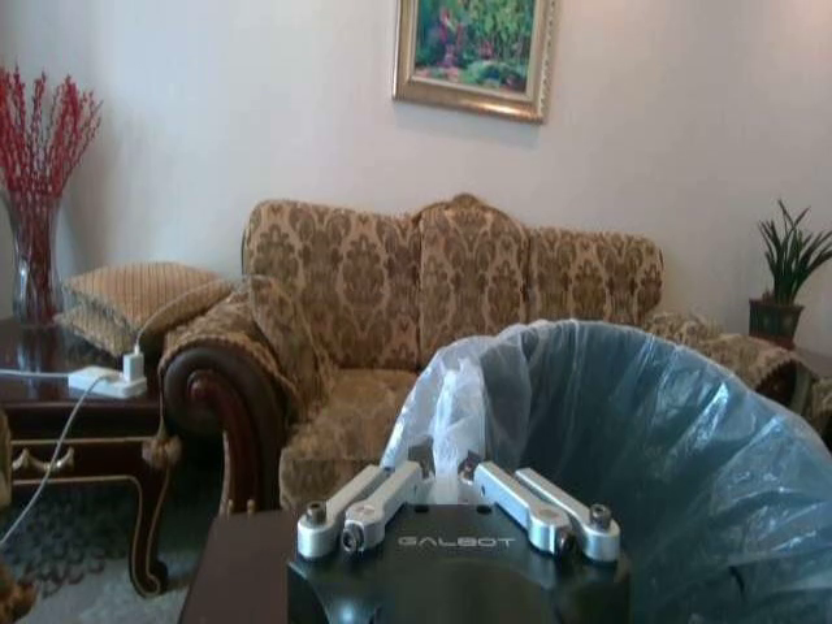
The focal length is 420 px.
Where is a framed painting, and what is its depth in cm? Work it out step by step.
Pixel: (469, 55)
Opposite edges: (397, 51), (549, 62)
Apparent size = √((549 − 397)² + (62 − 51)²) = 152 px
Real size ≈ 79.6 cm
Depth = focal length × real size / apparent size = 420 × 79.6 / 152 = 219.9 cm
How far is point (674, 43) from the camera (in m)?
2.374
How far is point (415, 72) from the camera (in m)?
2.082
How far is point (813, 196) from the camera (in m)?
2.704
